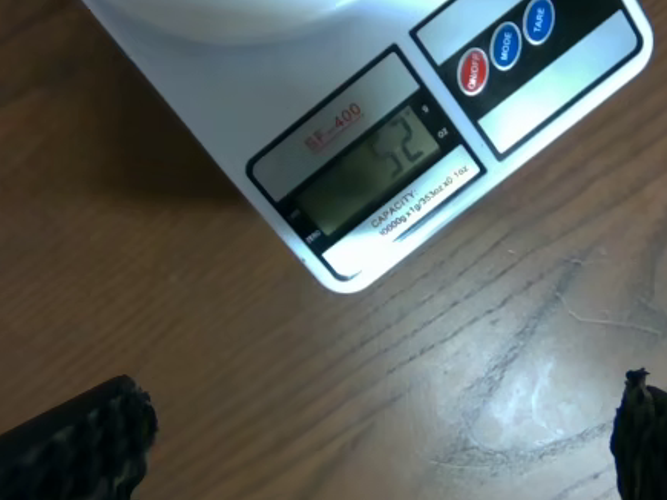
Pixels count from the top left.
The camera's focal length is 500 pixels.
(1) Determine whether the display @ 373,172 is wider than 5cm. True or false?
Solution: False.
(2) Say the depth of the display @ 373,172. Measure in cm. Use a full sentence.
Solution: Looking through the camera, the display @ 373,172 is about 17.9cm away.
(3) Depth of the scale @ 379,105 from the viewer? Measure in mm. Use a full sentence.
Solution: Measured from the camera, the scale @ 379,105 is 173mm away.
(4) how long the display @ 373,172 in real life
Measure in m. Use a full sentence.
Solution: Measured along its longest side, the display @ 373,172 is about 0.052m.
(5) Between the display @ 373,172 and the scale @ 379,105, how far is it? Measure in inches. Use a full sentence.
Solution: From the scale @ 379,105 to the display @ 373,172 it is 0.9in.
